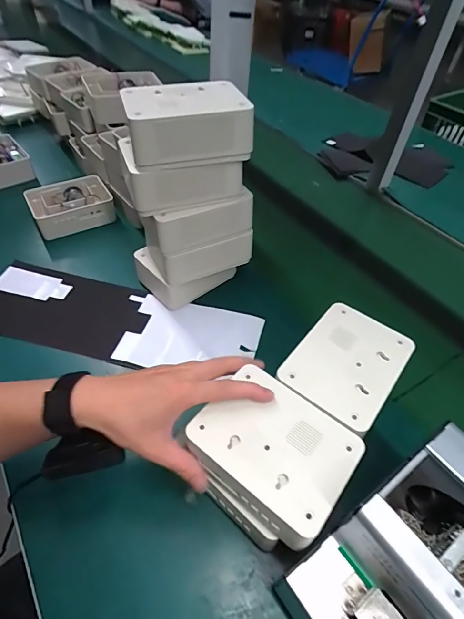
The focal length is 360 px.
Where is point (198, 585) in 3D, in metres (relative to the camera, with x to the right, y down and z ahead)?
(-0.032, 0.266, 0.351)

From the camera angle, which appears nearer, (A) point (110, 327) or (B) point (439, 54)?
(A) point (110, 327)

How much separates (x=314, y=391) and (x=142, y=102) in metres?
0.366

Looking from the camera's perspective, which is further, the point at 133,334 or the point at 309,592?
the point at 133,334

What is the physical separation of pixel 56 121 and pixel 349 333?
2.855ft

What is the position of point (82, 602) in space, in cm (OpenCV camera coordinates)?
(-14.0, 27.3, 34.1)

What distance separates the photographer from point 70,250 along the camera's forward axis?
0.677 metres

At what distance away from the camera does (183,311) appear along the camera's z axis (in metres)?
0.573

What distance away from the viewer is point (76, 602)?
34.0 centimetres

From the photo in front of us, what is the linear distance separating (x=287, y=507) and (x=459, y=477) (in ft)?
0.447

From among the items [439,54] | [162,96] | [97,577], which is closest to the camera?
[97,577]

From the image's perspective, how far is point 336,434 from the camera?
338 millimetres

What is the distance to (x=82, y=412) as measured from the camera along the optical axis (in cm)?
32.1

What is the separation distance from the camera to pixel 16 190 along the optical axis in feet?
2.577

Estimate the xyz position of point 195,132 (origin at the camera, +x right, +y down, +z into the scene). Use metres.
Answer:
(-0.040, -0.193, 0.397)

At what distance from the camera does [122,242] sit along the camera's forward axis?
0.683m

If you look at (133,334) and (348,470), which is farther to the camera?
(133,334)

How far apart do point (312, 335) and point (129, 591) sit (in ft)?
1.025

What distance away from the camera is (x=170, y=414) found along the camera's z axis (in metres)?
0.325

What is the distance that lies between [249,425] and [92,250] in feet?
1.621

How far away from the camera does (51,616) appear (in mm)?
331

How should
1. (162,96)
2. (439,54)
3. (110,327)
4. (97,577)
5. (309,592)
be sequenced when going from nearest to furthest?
(309,592) → (97,577) → (162,96) → (110,327) → (439,54)

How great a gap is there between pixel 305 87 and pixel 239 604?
1.548 meters
